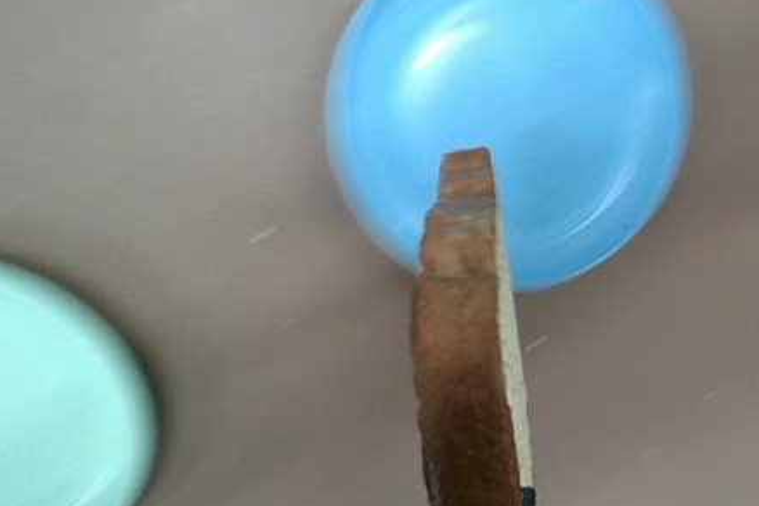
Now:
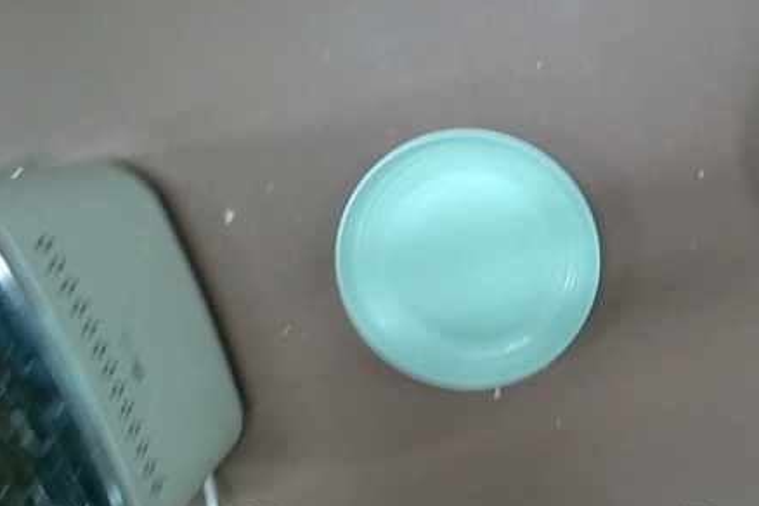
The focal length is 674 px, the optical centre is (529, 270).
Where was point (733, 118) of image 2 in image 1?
[292, 152]
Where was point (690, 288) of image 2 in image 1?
[308, 374]
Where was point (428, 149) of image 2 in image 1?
out of view
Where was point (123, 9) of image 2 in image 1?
out of view
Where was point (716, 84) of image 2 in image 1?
[252, 111]
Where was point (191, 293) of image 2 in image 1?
out of view
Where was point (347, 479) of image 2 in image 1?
out of view
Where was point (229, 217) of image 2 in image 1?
out of view
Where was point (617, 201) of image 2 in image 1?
[167, 291]
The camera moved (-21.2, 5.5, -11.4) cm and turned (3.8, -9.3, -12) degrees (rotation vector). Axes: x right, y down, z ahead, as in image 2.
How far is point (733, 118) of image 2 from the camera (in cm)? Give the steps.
Same point in image 1: (292, 152)
Lens distortion: small
With the camera's turn undone = (292, 152) rotated by (-3.8, 9.3, 12) degrees = (434, 168)
Shift in x = 434 − 733 = -299 px
Pixels from centre = 434 − 529 = -95 px
Depth = (focal length × move right − pixels from centre × move ahead) / shift = (674 × (-21.2) − (-95) × (-11.4)) / (-299) = (-14288.8 − 1083) / (-299) = -15371.8 / (-299) = 51.4 cm
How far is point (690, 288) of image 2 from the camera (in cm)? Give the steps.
Same point in image 1: (308, 374)
Lens distortion: small
With the camera's turn undone = (308, 374) rotated by (-3.8, 9.3, 12) degrees = (401, 379)
Shift in x = 401 − 690 = -289 px
Pixels from centre = 401 − 529 = -128 px
Depth = (focal length × move right − pixels from centre × move ahead) / shift = (674 × (-21.2) − (-128) × (-11.4)) / (-289) = (-14288.8 − 1459.2) / (-289) = -15748 / (-289) = 54.5 cm
